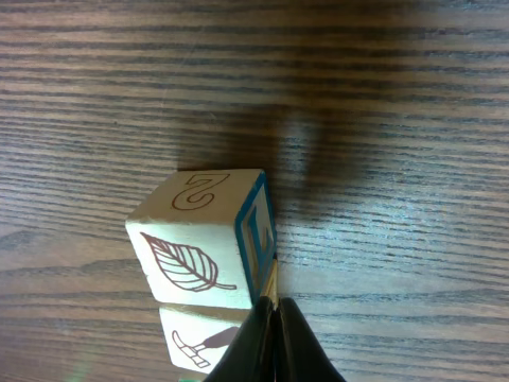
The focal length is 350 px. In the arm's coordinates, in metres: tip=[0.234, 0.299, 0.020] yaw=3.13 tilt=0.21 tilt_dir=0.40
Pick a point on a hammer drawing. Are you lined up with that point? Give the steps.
Hammer drawing: at (194, 340)
Spot straight below the gripper: (289, 251)
Offset right in the picture: about -0.024 m
Offset up in the picture: about -0.014 m
Picture right, in the arm's axes = (cos(yaw), sin(yaw)) = (cos(3.13), sin(3.13)) = (-1.000, 0.012)
Picture up, in the arm's axes = (-sin(yaw), cos(yaw)) = (-0.012, -1.000)
Move = offset right * picture right + offset up * picture up = -0.024 * (-1.000, 0.012) + (-0.014) * (-0.012, -1.000) = (0.024, 0.014) m
Target = tip + move = (0.234, 0.299) + (0.024, 0.014) = (0.258, 0.313) m
Distance to move = sqrt(0.024^2 + 0.014^2) = 0.028 m
Lined up (within 0.02 m)? 0.028 >= 0.02, so no
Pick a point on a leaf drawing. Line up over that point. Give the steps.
Leaf drawing: at (194, 260)
Spot straight below the gripper: (289, 251)
Offset right in the picture: about -0.020 m
Offset up in the picture: about 0.018 m (measured in the arm's xy plane; from this camera angle, the point appears below the landing spot)
Picture right, in the arm's axes = (cos(yaw), sin(yaw)) = (cos(3.13), sin(3.13)) = (-1.000, 0.012)
Picture up, in the arm's axes = (-sin(yaw), cos(yaw)) = (-0.012, -1.000)
Move = offset right * picture right + offset up * picture up = -0.020 * (-1.000, 0.012) + 0.018 * (-0.012, -1.000) = (0.020, -0.018) m
Target = tip + move = (0.234, 0.299) + (0.020, -0.018) = (0.254, 0.281) m
Distance to move = sqrt(0.020^2 + (-0.018)^2) = 0.027 m
Lined up before moving (within 0.02 m)? 0.027 >= 0.02, so no
